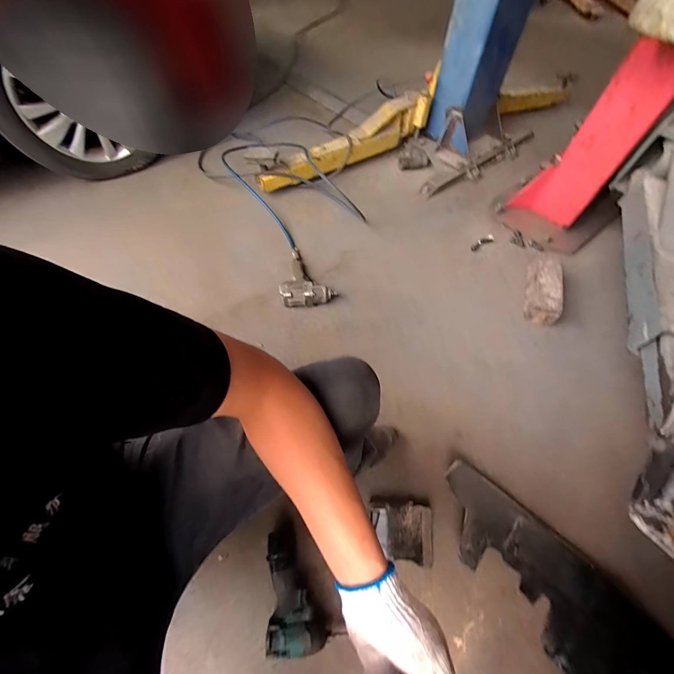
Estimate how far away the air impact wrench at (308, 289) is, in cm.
112.1
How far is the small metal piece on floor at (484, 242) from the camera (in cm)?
126.9
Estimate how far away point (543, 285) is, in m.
1.06
